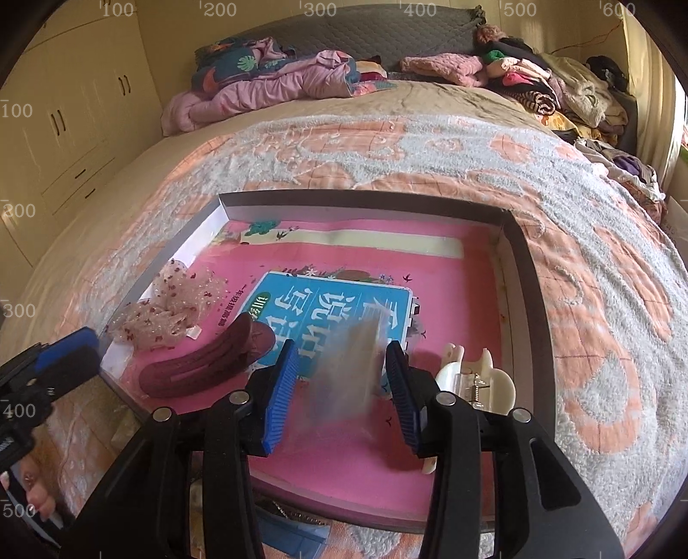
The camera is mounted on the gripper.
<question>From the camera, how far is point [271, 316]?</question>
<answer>182 mm</answer>
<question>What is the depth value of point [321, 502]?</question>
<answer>79 mm</answer>
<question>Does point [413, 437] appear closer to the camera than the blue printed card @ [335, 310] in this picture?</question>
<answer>yes</answer>
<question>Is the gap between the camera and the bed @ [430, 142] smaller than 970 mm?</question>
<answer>yes</answer>
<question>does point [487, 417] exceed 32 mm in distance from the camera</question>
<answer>yes</answer>
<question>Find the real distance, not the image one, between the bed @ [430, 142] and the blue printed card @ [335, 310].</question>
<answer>372 mm</answer>
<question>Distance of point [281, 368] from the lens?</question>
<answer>95 mm</answer>
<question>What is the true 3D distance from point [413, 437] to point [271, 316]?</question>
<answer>137 mm</answer>
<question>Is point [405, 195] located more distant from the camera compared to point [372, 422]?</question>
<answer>yes</answer>
